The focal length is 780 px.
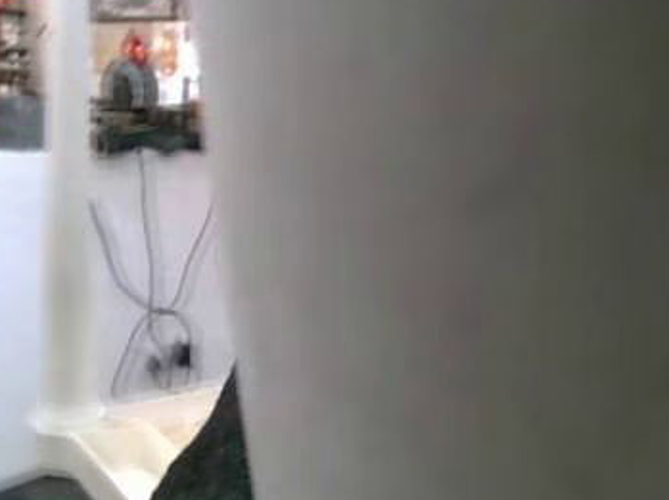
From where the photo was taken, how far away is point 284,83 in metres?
0.05

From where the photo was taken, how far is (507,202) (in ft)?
0.15

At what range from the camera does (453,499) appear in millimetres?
54

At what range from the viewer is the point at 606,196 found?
0.04 metres

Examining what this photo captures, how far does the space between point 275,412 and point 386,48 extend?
30 mm

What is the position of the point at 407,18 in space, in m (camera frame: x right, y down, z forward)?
(0.004, -0.014, 0.045)

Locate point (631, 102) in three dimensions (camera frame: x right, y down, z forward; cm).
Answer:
(1.7, -0.8, 4.2)

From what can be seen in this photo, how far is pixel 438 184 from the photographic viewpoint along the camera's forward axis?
0.155ft

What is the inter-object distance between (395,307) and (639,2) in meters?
0.02

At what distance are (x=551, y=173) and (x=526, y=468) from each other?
0.067 feet

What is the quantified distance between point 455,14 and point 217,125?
0.070 feet

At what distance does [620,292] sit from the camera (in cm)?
4.5

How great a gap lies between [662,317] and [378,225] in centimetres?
1.9

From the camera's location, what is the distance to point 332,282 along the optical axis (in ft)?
0.17

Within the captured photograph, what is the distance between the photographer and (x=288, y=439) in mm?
61

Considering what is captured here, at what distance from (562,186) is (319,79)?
0.66 inches

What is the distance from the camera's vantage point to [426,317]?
0.05 metres

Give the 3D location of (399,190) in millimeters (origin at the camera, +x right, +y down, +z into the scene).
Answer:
(4, -4, 49)
